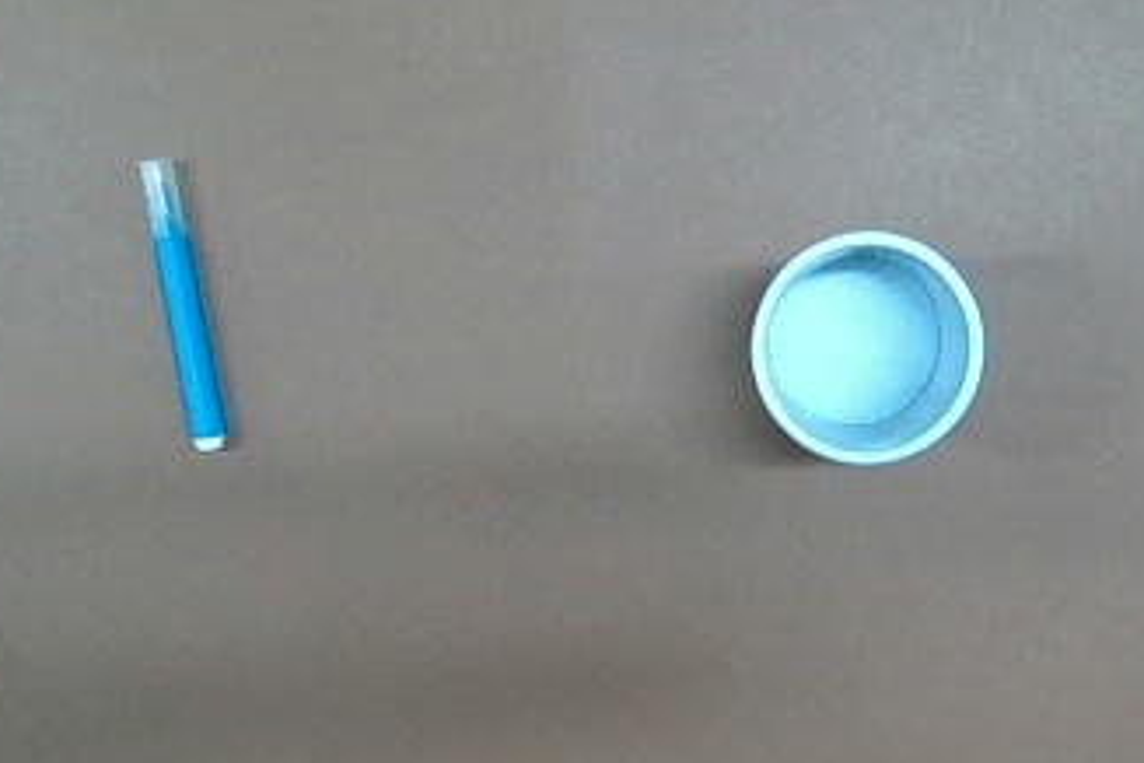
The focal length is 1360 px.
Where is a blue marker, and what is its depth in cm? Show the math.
Location: (159, 180)
Opposite edges: (157, 163), (211, 448)
Size in pixels = sqrt((211 - 157)^2 + (448 - 163)^2) = 290 px
True size: about 13.1 cm
Distance = focal length * true size / size in pixels = 1360 * 13.1 / 290 = 61.4 cm
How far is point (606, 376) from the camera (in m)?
0.63
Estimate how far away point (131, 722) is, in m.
0.68
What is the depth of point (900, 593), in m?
0.65
